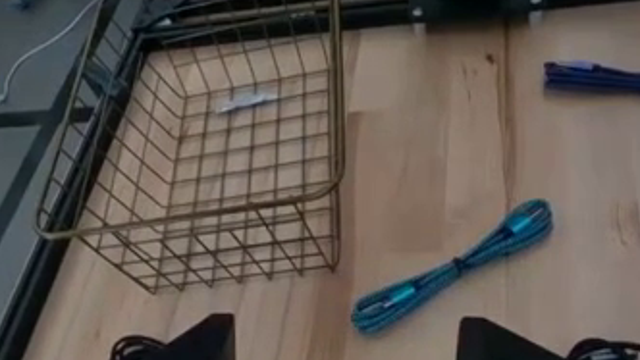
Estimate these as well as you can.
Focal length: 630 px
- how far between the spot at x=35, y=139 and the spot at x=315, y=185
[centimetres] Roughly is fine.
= 190
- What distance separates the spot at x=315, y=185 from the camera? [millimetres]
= 551
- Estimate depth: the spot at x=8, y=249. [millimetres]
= 1860
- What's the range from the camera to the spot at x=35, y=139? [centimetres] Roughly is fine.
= 217
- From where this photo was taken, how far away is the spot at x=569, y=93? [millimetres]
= 550
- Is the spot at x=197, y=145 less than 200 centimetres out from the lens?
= yep
